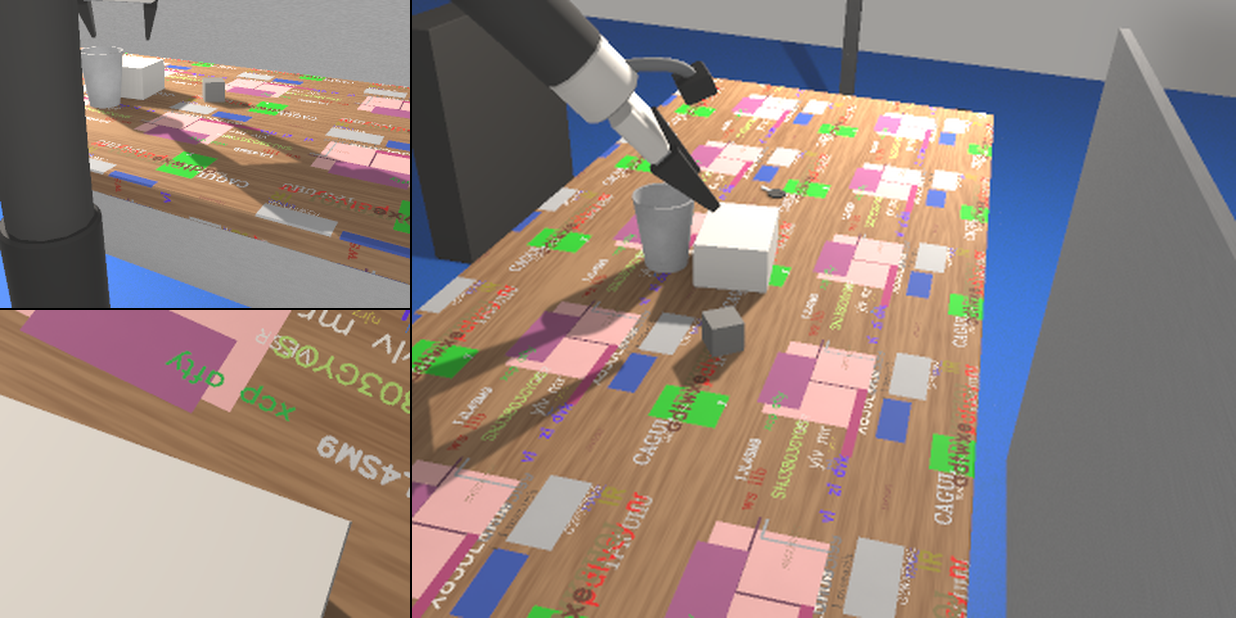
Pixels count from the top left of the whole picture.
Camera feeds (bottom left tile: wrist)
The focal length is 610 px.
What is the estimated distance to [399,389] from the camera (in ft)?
0.93

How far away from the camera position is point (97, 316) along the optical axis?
0.932 feet

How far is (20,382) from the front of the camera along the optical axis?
264 millimetres

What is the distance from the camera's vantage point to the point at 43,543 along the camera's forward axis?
0.17 metres

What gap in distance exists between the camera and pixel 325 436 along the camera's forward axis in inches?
10.54
